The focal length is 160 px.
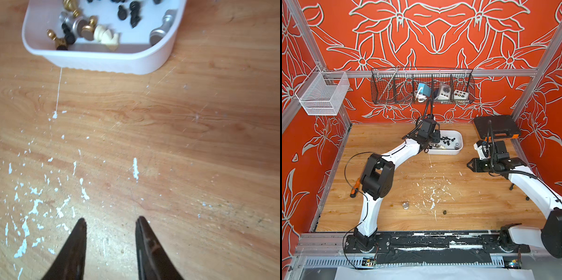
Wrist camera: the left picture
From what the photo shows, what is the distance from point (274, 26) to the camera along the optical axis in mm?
220

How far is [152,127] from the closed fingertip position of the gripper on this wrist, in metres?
0.156

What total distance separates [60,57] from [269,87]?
0.880ft

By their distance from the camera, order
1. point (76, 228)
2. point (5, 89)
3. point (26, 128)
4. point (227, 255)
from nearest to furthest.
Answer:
1. point (76, 228)
2. point (227, 255)
3. point (26, 128)
4. point (5, 89)

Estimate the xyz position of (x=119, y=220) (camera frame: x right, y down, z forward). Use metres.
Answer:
(-0.030, 0.107, 0.225)

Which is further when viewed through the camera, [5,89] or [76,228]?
[5,89]

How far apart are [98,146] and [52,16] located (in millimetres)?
242

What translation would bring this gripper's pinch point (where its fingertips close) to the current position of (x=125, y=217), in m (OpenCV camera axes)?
(-0.005, 0.053, 0.129)

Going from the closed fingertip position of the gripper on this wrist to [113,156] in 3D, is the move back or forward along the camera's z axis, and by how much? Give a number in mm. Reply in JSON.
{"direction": "forward", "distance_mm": 144}

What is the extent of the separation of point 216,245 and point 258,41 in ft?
0.773

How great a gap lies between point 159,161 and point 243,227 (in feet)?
0.364

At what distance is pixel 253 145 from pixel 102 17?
0.291 metres

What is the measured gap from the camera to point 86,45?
269mm

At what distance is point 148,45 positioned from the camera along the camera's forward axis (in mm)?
245

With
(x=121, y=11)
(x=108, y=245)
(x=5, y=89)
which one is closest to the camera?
(x=108, y=245)

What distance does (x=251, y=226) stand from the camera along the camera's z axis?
20.0 cm

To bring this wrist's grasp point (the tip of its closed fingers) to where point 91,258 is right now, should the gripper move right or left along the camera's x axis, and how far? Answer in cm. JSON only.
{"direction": "left", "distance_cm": 5.6}

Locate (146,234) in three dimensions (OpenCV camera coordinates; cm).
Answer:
(0.2, 4.4, 8.1)

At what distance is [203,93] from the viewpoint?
0.226 meters

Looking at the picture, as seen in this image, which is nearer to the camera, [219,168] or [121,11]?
[219,168]

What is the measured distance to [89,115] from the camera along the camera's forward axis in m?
0.255

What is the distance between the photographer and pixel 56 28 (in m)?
0.274

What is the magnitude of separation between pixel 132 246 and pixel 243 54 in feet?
0.897

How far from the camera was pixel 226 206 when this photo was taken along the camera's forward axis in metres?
0.206

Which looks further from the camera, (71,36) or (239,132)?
(71,36)

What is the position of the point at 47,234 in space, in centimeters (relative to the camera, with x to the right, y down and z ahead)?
(-15.6, 14.8, 24.3)

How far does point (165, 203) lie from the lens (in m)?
0.218
